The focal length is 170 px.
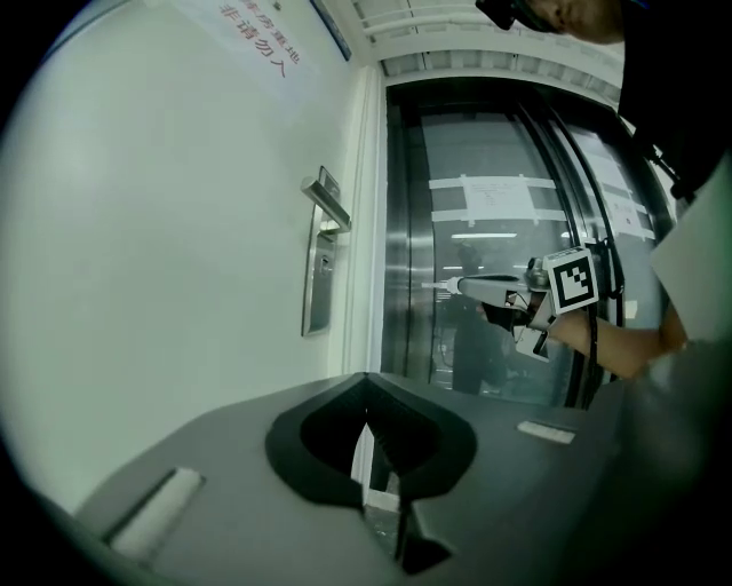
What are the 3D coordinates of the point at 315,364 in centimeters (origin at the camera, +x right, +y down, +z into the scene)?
(-9.4, 14.1, 30.1)

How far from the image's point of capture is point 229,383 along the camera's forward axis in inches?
6.00

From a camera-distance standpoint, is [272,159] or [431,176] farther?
[431,176]

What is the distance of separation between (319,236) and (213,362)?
243 mm

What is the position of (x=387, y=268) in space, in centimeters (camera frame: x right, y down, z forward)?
(8.0, -7.8, 62.8)

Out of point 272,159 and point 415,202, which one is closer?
point 272,159

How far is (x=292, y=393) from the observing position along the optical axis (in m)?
0.077

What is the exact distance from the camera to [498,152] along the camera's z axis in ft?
2.002

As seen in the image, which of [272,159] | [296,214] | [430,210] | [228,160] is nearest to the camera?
[228,160]

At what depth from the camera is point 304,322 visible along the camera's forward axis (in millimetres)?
276

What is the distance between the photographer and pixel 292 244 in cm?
25.0

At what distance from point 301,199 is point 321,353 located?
0.282 meters

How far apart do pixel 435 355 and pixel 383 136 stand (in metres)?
0.998

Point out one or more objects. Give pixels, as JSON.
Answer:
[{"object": "thin pale key", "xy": [443, 284]}]

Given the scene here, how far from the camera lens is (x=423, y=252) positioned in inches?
27.69

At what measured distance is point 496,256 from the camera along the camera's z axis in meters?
0.598

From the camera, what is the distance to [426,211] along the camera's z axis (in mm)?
716

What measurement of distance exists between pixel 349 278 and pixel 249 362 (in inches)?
9.39
